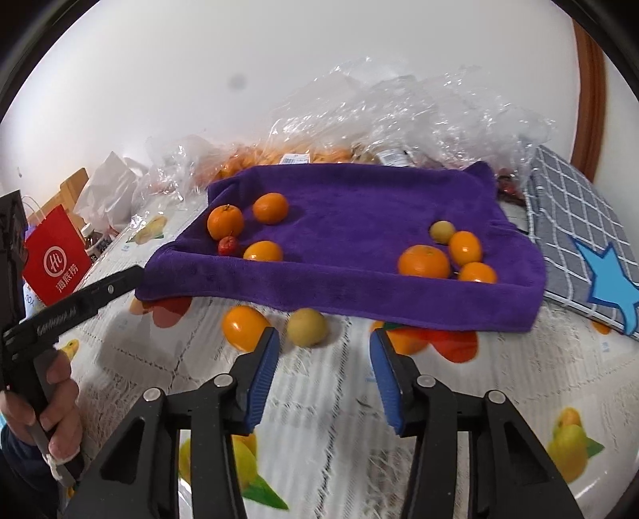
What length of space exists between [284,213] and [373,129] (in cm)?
22.5

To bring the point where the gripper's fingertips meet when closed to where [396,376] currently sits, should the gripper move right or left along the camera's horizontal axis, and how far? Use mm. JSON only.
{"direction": "right", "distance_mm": 25}

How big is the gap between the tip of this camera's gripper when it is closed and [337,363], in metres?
0.04

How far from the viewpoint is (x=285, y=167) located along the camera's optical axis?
1.092 ft

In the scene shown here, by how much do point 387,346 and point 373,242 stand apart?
15.4 centimetres

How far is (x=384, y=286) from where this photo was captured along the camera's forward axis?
163 mm

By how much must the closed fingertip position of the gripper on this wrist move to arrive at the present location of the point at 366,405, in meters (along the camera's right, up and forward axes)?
(0.025, -0.047, 0.005)

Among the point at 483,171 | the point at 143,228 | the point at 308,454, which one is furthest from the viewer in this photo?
the point at 143,228

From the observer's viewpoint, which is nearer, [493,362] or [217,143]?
[493,362]

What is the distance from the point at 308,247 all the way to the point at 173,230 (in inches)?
8.65

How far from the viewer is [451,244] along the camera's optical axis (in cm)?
20.2

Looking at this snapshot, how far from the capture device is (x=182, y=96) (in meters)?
0.39

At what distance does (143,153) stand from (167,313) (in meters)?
0.60

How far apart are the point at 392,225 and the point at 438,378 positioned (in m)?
0.17

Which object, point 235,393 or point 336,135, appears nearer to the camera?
point 235,393

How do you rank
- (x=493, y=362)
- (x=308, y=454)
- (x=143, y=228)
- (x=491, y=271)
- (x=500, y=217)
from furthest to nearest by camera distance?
1. (x=143, y=228)
2. (x=500, y=217)
3. (x=491, y=271)
4. (x=493, y=362)
5. (x=308, y=454)

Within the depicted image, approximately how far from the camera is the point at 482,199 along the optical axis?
24.7 cm

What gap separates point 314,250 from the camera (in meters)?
0.24

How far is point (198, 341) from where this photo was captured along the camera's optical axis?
0.18 metres

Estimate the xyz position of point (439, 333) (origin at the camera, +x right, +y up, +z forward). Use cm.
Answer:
(8.4, -4.6, 16.3)

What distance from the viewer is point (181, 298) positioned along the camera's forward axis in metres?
0.21

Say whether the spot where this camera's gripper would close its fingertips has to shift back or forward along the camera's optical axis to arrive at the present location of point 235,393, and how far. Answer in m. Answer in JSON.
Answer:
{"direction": "back", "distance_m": 0.057}

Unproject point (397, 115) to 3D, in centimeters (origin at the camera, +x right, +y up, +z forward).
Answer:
(11.9, 25.5, 33.1)

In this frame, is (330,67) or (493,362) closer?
(493,362)

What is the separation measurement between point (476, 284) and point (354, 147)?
311mm

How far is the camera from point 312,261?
22.6 centimetres

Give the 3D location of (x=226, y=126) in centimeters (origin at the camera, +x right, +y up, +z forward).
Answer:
(-21.6, 31.6, 44.0)
